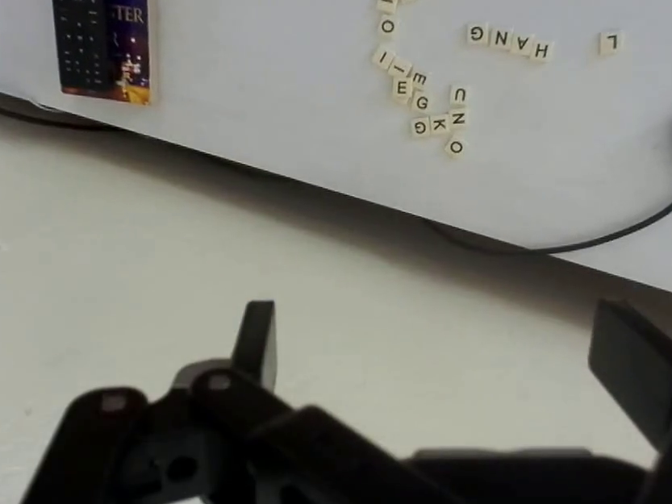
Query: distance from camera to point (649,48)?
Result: Approximately 53.2 centimeters.
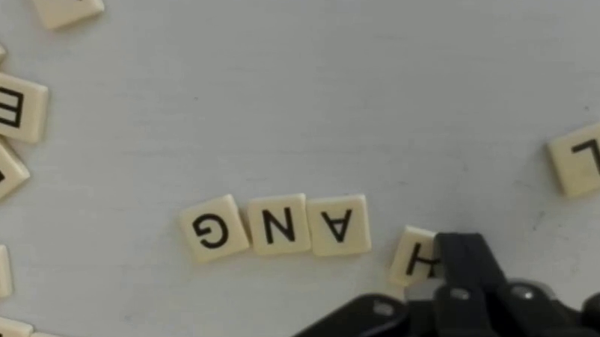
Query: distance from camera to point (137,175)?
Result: Approximately 18.5 centimeters.
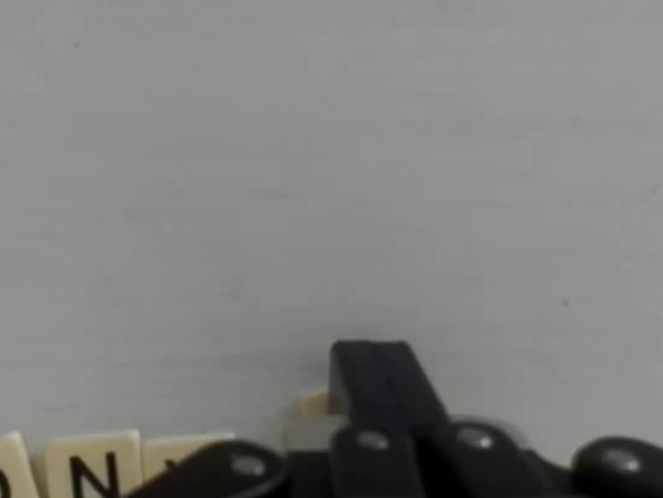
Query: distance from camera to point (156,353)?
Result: Approximately 17.5 centimeters.
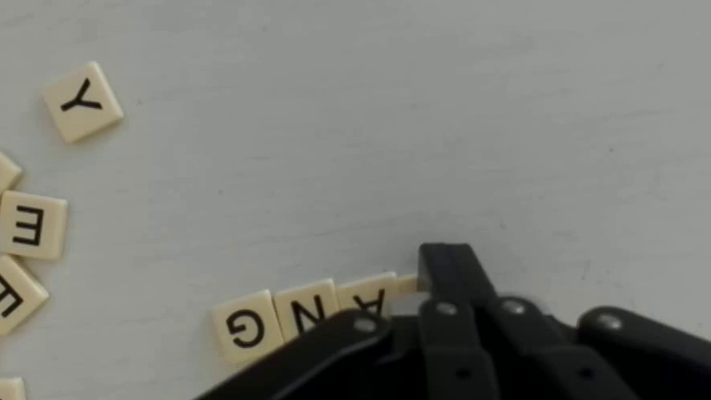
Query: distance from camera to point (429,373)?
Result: Approximately 9.8 centimeters.
